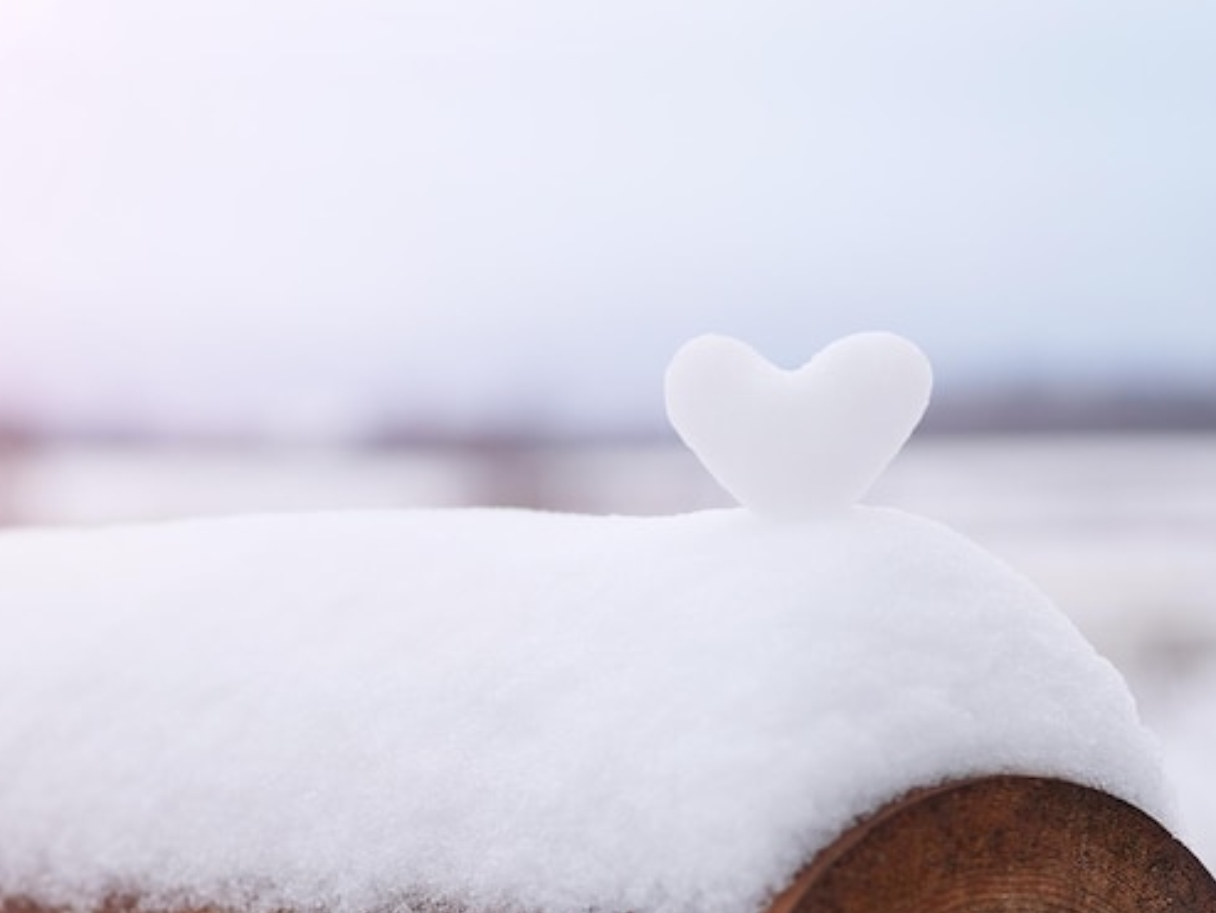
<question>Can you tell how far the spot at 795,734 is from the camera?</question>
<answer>27.5 inches</answer>
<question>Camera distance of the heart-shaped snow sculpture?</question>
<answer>30.1 inches</answer>
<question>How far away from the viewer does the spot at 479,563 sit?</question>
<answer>32.8 inches</answer>
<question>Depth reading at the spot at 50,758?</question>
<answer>33.8 inches</answer>
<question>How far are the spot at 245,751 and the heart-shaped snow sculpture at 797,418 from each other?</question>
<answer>7.9 inches</answer>
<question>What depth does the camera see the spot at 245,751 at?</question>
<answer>31.8 inches</answer>
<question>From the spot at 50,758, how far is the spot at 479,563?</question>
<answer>6.2 inches</answer>
